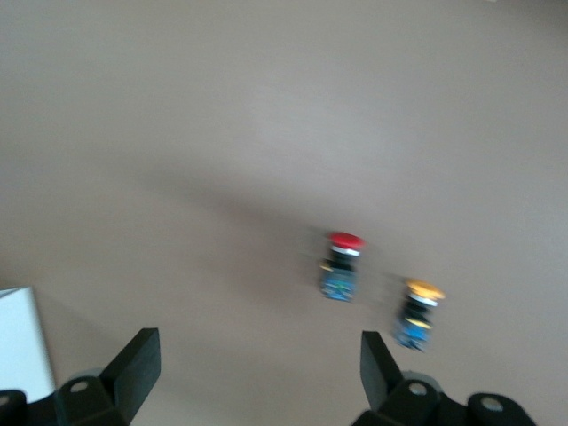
(1) At what distance from the camera does the spot at <403, 107> appear?
A. 0.584 meters
B. 0.407 meters
C. 1.200 meters
D. 0.837 meters
Solution: B
(2) Which of the spot at <137, 407> and the spot at <128, 30> is at the greater distance from the camera?
A. the spot at <128, 30>
B. the spot at <137, 407>
Solution: A
(3) distance from camera to the spot at <61, 98>?
A. 0.667 meters
B. 0.417 meters
Solution: B
(4) what is distance of the spot at <202, 199> to the camera
A. 0.431 meters
B. 0.941 meters
C. 0.637 meters
Solution: A
(5) Is the spot at <178, 59> less than 1 meter out from the lens?
A. No
B. Yes
Solution: B
